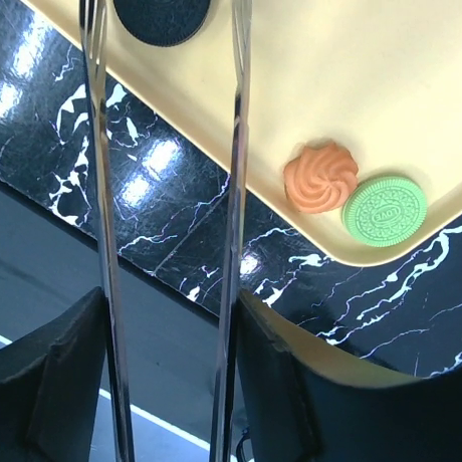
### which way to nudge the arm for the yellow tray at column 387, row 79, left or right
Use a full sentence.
The lateral correction needed for the yellow tray at column 387, row 79 is to the right.

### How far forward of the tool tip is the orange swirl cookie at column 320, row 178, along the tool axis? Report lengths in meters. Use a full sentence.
Along the tool axis, the orange swirl cookie at column 320, row 178 sits beyond the tool tip by 0.087m.

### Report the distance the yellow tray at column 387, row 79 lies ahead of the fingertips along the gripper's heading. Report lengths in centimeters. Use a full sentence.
Moving straight along its axis, the tool tip reaches the level of the yellow tray at column 387, row 79 after 11.2cm.

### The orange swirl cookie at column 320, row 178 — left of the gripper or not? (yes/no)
No.

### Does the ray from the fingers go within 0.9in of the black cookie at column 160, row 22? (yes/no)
No.

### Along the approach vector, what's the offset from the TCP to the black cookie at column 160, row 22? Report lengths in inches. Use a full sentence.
Counting only the direction the gripper points, the black cookie at column 160, row 22 is ahead of the jaw tips by 4.6in.

